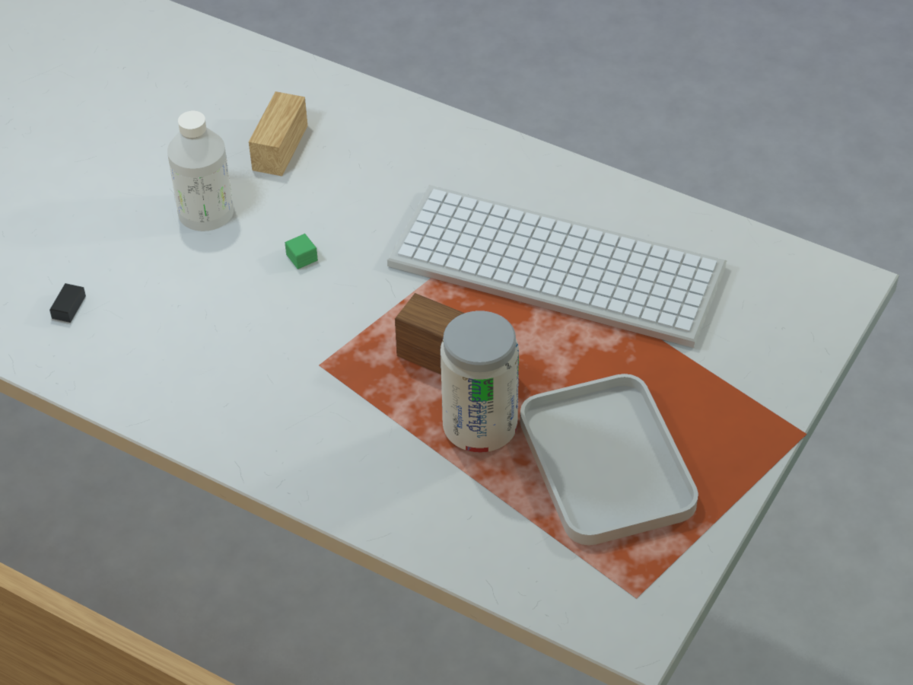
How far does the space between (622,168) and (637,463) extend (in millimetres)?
1501

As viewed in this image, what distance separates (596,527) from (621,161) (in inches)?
62.56

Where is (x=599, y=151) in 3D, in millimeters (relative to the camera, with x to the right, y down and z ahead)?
(258, -343, 3402)

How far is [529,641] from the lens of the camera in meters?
1.825

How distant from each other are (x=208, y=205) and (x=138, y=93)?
0.267 meters

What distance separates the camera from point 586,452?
6.397 ft

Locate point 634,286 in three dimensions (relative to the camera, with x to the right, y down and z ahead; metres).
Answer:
(0.197, -0.062, 2.090)

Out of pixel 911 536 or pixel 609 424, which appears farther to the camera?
pixel 911 536

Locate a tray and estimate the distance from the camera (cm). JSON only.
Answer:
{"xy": [608, 459], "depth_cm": 194.4}

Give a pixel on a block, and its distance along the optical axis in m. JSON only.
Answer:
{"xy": [278, 133], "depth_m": 2.217}

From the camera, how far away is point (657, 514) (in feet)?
6.223

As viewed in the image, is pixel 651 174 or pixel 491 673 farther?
pixel 651 174

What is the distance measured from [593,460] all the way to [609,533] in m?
0.100

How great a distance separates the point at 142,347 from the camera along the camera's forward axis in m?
2.059

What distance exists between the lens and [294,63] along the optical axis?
2371mm

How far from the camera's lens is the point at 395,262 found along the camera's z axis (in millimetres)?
2123

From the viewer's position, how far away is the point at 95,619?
1640 millimetres

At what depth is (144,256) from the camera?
2151 millimetres

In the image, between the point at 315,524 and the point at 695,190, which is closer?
the point at 315,524
